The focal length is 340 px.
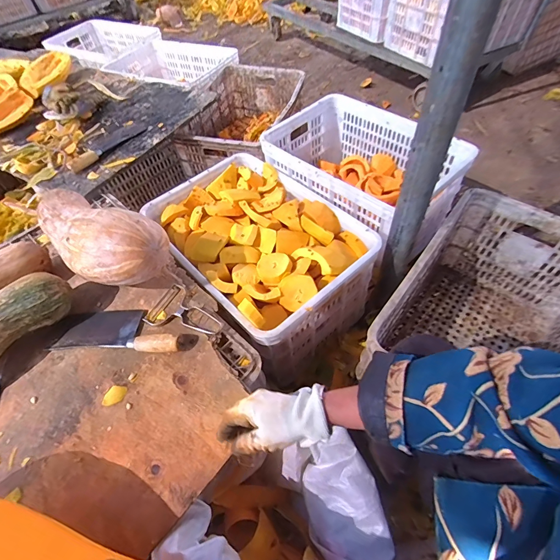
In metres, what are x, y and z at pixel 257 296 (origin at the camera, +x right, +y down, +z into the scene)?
(-0.045, 0.032, 0.672)

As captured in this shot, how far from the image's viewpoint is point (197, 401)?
1.765 feet

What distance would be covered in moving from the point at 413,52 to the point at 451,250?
1.008m

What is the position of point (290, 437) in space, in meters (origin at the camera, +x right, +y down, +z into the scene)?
(0.012, 0.185, 0.395)

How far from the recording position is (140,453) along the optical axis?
1.642 feet

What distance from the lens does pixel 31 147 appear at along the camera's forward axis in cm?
97.6

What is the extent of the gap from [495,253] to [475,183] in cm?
49.5

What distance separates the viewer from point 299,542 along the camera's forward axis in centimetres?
57.2

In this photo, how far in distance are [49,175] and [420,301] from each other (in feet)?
3.500

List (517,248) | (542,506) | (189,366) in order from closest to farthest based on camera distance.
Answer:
(542,506), (189,366), (517,248)

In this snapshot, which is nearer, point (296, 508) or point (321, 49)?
point (296, 508)

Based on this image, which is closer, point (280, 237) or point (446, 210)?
point (280, 237)

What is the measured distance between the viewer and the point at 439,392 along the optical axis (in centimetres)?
34.8

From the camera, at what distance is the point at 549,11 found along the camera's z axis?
1.463 metres

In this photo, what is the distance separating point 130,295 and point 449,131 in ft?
2.103

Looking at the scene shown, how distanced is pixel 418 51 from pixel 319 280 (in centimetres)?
127.1

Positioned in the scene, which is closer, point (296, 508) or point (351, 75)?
point (296, 508)

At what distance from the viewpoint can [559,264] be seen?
0.794m

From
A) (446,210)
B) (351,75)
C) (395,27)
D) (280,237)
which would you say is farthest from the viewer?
(351,75)

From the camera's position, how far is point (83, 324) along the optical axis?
63.4 cm

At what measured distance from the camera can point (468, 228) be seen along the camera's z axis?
87.4 centimetres

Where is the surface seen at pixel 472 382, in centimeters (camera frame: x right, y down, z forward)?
(19.0, 10.1, 33.1)

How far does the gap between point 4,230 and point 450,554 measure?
1.318 m
